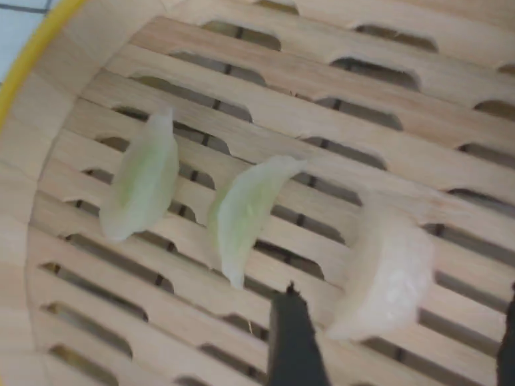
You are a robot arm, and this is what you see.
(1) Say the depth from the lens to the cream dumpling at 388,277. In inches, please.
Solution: 7.9 in
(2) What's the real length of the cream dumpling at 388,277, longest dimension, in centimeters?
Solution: 4.3 cm
